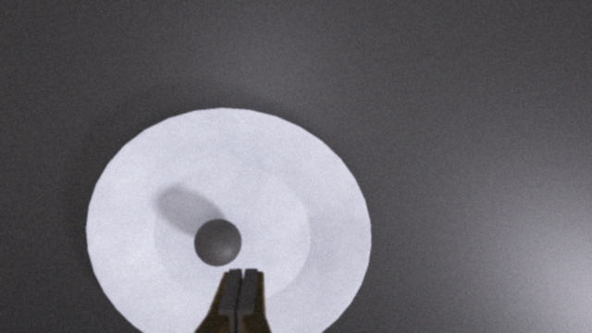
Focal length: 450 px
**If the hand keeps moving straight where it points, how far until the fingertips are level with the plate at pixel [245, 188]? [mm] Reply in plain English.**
In the gripper's forward direction, the gap from the tips to the plate at pixel [245, 188] measures 211 millimetres.

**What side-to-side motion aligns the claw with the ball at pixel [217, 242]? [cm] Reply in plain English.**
The horizontal offset in the image from the tool tip to the ball at pixel [217, 242] is 4 centimetres to the left.

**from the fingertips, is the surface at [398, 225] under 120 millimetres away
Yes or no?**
no

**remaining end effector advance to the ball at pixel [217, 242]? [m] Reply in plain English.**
Along where the gripper points, the separation between its tips and the ball at pixel [217, 242] is 0.17 metres.

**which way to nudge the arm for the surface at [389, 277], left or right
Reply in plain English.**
Relative to the gripper, the surface at [389, 277] is on the right.

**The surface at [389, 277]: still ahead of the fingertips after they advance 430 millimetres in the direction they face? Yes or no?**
no

